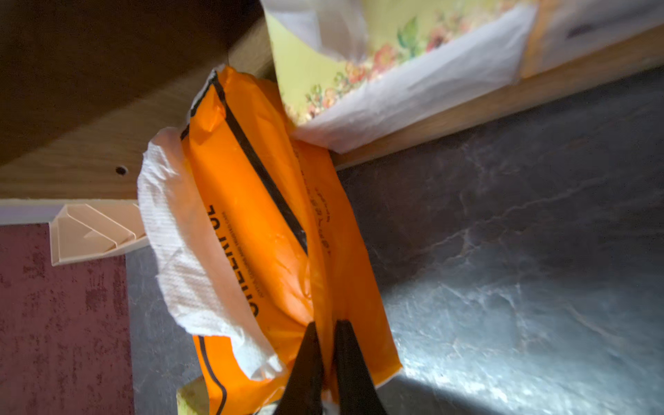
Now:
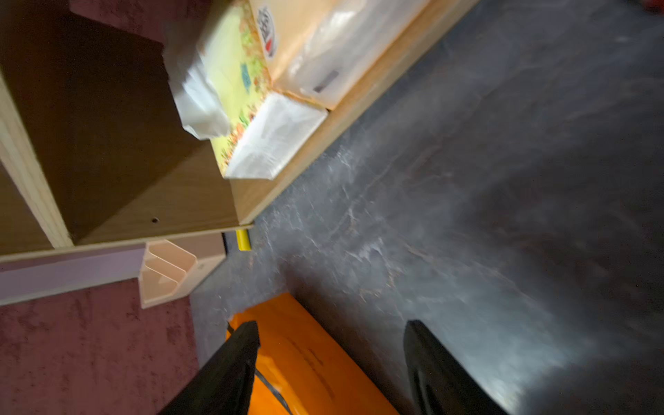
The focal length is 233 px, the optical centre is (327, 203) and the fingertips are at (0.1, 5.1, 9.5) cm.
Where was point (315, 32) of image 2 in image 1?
out of view
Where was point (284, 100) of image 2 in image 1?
[523, 31]
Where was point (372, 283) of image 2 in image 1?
[483, 338]
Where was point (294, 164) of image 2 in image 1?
[387, 143]
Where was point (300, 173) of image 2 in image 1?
[382, 156]
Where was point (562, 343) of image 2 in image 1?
out of view
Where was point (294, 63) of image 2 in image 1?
out of view
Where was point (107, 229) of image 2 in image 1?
[26, 173]
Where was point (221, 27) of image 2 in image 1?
out of view
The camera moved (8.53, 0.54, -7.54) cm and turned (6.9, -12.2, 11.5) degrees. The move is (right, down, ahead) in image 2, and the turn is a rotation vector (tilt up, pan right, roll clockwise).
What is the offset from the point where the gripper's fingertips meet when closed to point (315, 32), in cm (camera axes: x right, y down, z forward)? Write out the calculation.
In image 1: out of view, so can't triangulate
Estimated depth ≈ 10.2 cm
Right of the camera ≈ -0.5 cm
Down from the camera ≈ -7.0 cm
Offset = (right, down, depth) - fingertips = (-0.5, -7.0, 10.2) - (0.1, 5.1, 9.5) = (-0.6, -12.1, 0.7) cm
Would the fingertips close on that exact spot? no
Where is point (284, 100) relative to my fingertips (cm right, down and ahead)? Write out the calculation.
In image 1: (523, 31)
Lens distortion: small
With the camera's turn undone = (523, 31) rotated by (-6.9, 12.2, -11.5) degrees = (556, -2)
Disparity in x = 556 - 284 = 272 px
Pixels from centre = 556 - 327 = 229 px
Depth = (focal length × move right - pixels from centre × move ahead) / disparity = (233 × 8.53 - 229 × (-7.54)) / 272 = (1987.49 - (-1726.66)) / 272 = 3714.15 / 272 = 13.7 cm
Right of the camera ≈ -2.5 cm
Down from the camera ≈ -5.6 cm
Offset = (right, down, depth) - fingertips = (-2.5, -5.6, 13.7) - (0.1, 5.1, 9.5) = (-2.6, -10.7, 4.2) cm
Would the fingertips close on that exact spot? no
